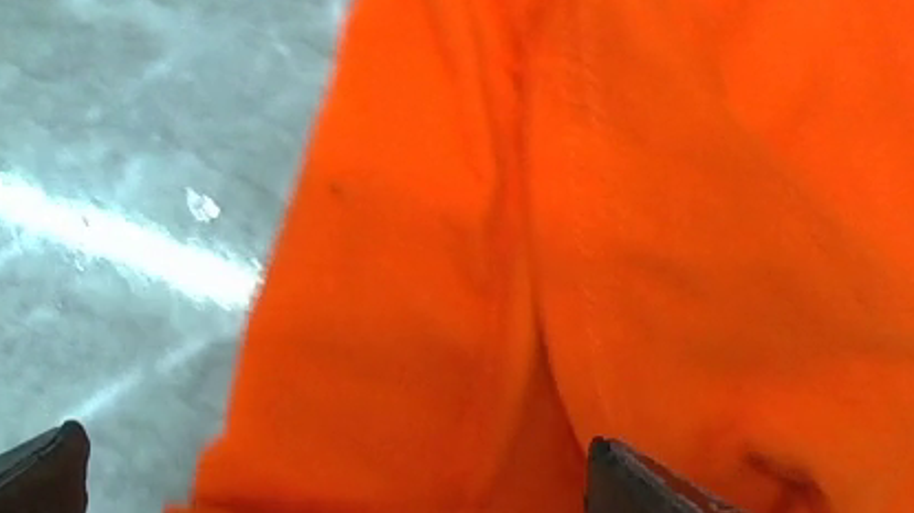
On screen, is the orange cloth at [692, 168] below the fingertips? No.
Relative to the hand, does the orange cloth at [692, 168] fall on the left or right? Confirmed: right.
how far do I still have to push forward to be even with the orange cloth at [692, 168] Still 3.4 in.
